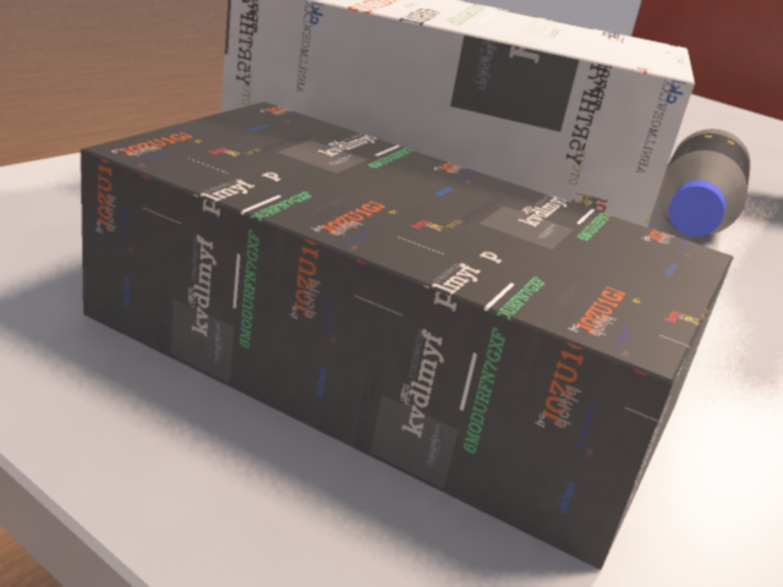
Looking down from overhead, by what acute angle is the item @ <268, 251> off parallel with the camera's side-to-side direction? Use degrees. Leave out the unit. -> 29
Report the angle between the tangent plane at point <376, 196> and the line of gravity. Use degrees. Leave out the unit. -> 90
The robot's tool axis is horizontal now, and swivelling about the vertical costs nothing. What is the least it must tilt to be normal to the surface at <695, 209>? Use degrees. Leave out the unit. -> 0
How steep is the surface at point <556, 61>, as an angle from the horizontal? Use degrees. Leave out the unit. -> 89
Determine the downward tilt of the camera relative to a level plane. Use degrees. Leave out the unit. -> 28
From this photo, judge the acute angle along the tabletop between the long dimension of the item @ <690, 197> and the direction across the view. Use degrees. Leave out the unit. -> 66
